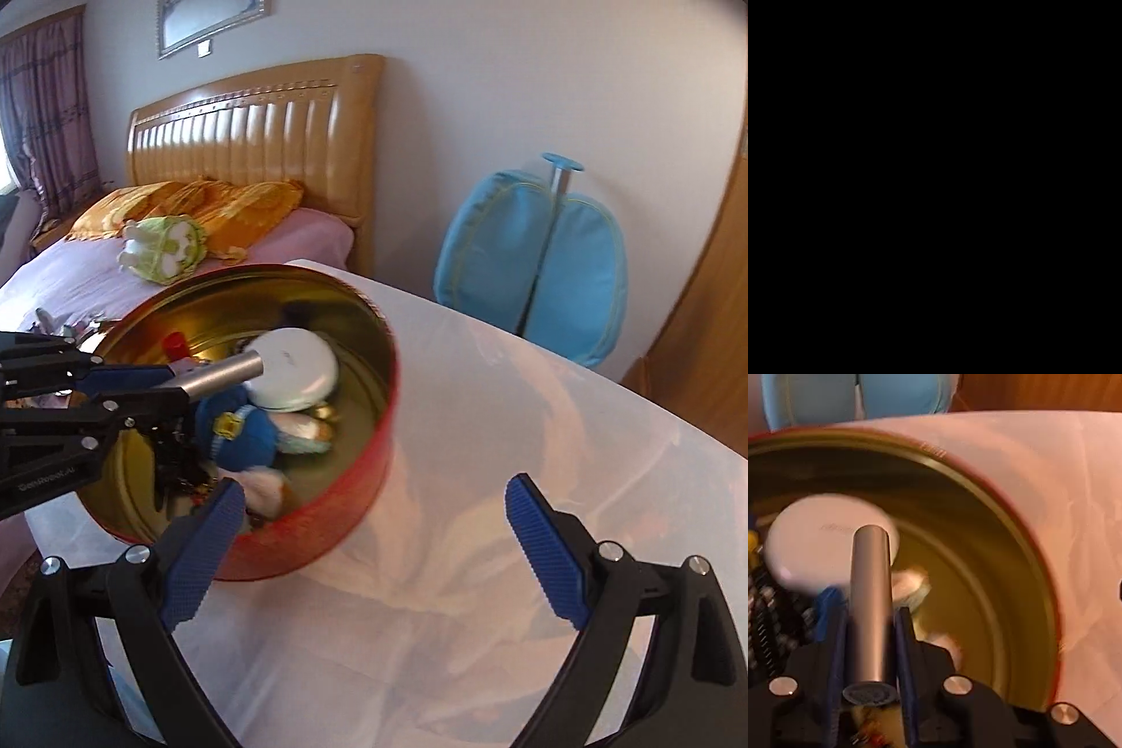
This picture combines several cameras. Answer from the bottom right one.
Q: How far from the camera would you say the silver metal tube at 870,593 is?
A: The depth of the silver metal tube at 870,593 is 12.7 centimetres.
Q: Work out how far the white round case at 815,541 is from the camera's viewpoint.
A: Seen from the camera, the white round case at 815,541 lies at a depth of 20.7 centimetres.
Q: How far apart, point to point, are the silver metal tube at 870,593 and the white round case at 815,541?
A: The silver metal tube at 870,593 and the white round case at 815,541 are 9.7 centimetres apart.
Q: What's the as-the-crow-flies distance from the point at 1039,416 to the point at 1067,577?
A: The point at 1039,416 and the point at 1067,577 sit about 27.1 centimetres from each other.
